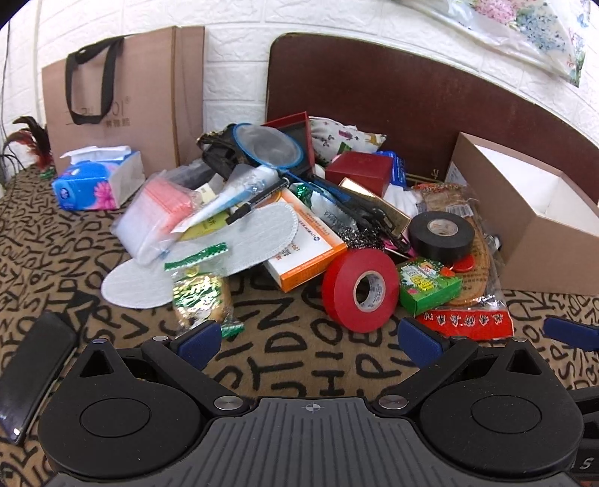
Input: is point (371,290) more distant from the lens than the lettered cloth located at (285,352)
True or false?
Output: True
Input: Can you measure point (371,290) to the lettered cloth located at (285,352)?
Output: 0.096 m
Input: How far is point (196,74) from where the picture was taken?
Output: 0.367 m
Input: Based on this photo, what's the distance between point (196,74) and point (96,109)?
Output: 0.179 m
